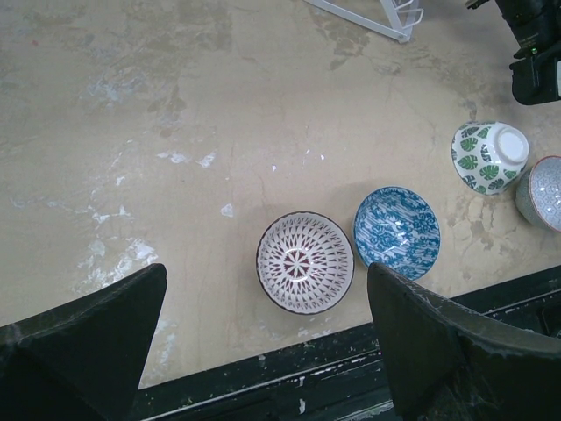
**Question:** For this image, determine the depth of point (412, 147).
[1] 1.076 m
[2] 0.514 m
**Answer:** [2] 0.514 m

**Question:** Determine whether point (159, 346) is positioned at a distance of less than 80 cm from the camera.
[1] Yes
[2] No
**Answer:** [1] Yes

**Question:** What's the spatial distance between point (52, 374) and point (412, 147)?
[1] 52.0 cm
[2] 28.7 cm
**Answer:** [1] 52.0 cm

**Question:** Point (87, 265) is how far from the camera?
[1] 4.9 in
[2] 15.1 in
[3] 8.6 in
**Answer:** [2] 15.1 in

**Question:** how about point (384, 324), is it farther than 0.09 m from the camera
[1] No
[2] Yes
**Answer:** [2] Yes

